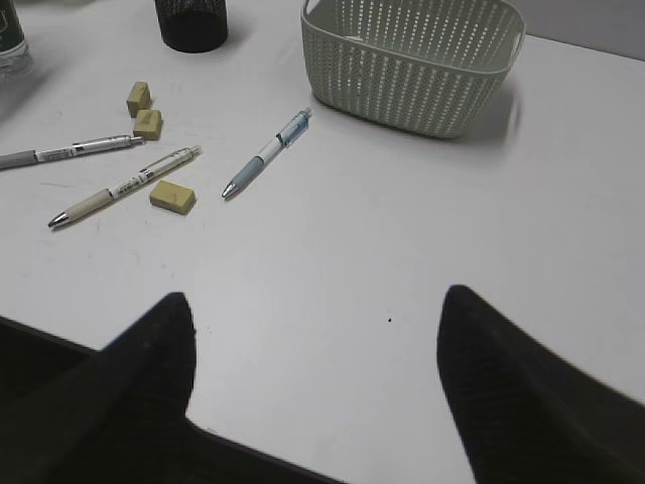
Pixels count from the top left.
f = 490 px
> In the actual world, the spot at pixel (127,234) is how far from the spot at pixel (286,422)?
202 millimetres.
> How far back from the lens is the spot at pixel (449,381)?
114 millimetres.
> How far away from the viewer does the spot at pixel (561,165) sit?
499 millimetres.
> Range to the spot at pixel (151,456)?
93 millimetres.
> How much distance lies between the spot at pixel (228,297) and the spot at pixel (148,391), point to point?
293 millimetres.
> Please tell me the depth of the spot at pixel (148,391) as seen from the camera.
91 millimetres.
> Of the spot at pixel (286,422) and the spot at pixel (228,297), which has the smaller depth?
The spot at pixel (286,422).
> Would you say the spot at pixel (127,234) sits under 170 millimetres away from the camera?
No.
